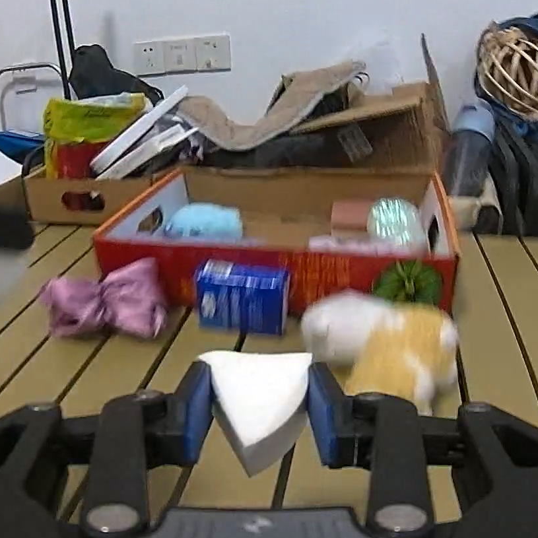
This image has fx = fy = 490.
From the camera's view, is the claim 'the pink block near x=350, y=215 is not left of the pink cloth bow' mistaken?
No.
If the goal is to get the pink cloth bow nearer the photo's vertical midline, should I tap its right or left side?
Left.
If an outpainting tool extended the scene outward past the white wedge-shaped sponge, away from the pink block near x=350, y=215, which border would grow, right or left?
Left.
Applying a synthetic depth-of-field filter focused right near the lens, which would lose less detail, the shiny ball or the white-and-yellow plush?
The white-and-yellow plush.
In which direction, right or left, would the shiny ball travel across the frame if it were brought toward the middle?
Left.
